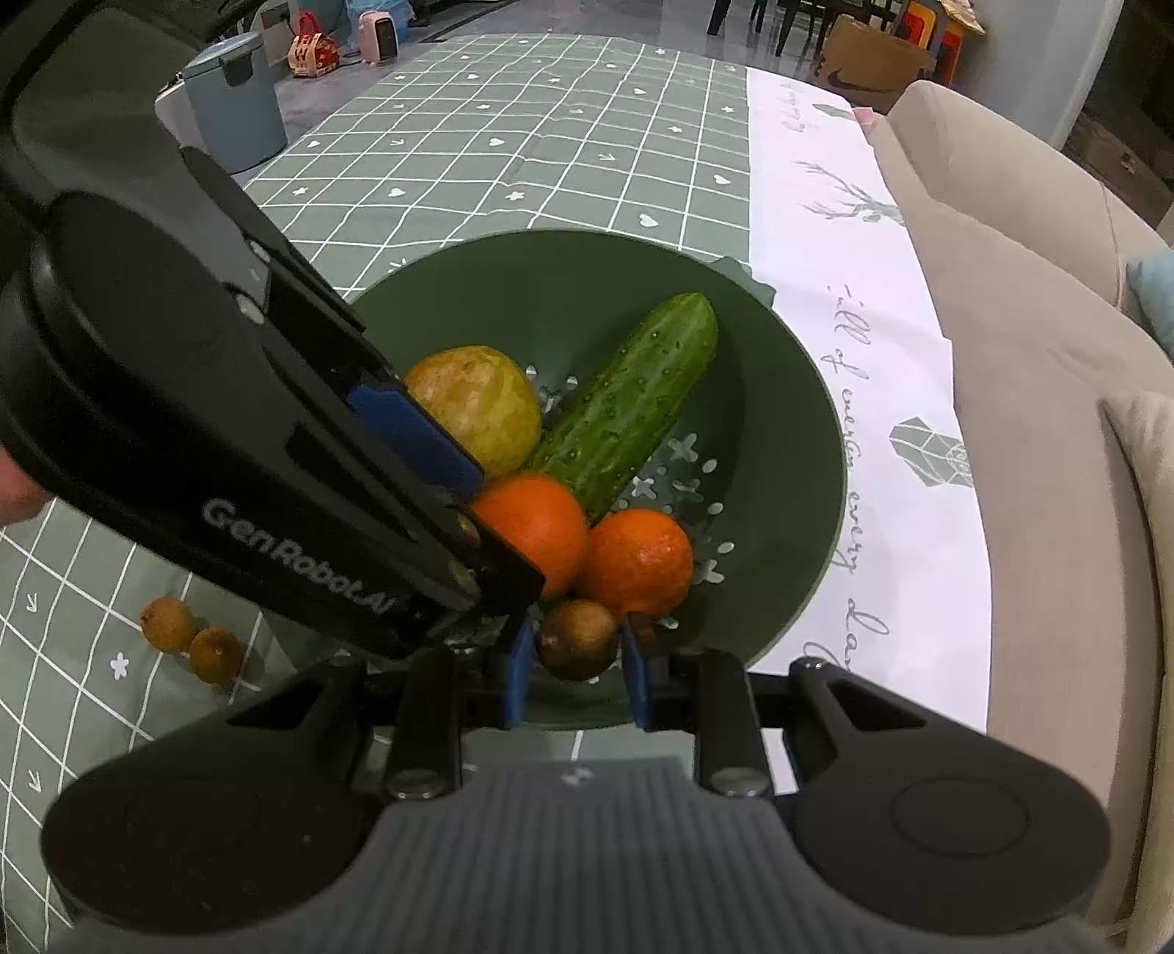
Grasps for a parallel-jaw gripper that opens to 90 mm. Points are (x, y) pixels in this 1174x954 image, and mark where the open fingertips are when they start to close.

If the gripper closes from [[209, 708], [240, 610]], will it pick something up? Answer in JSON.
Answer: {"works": true}

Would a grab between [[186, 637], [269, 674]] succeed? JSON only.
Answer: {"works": false, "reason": "blocked"}

